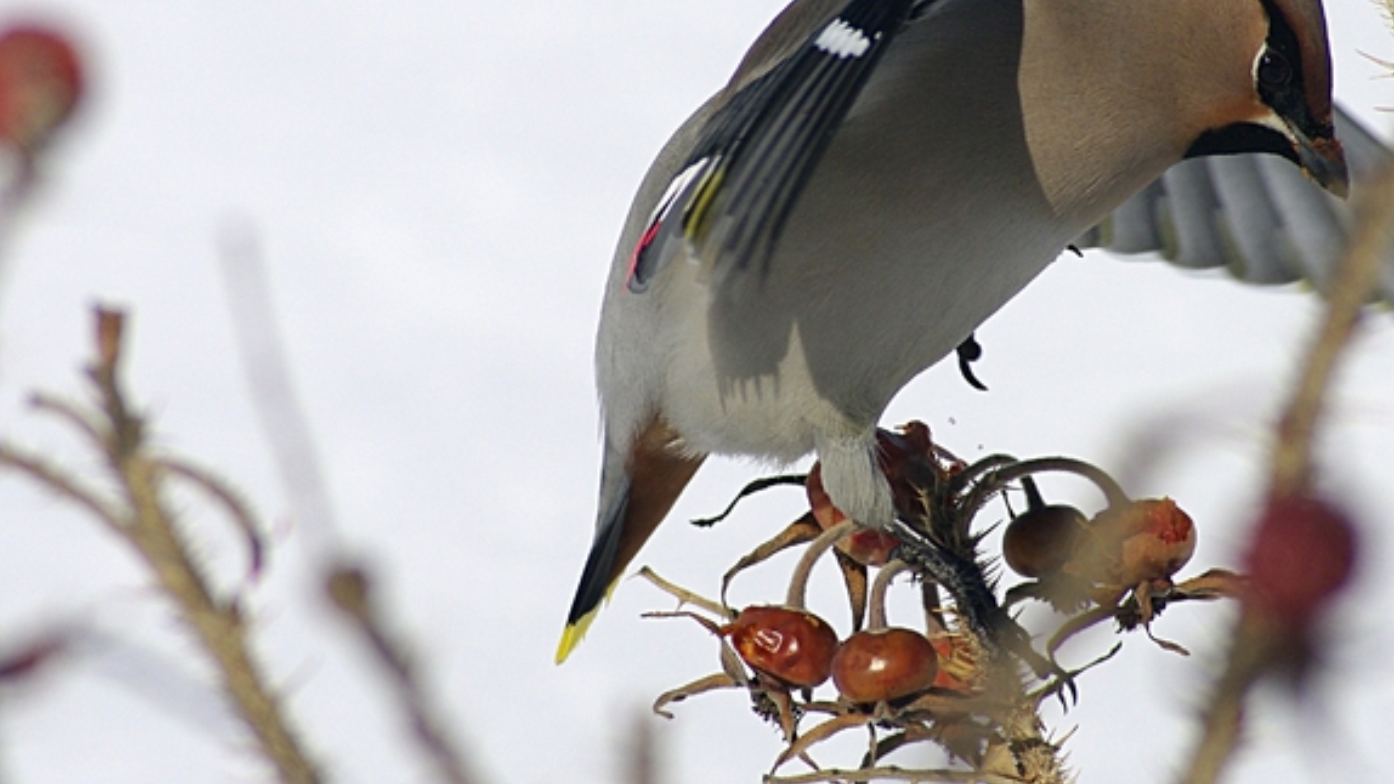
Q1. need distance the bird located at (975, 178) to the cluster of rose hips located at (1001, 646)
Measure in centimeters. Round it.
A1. About 18 cm apart.

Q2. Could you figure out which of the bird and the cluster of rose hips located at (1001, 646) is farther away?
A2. The farther one is the bird.

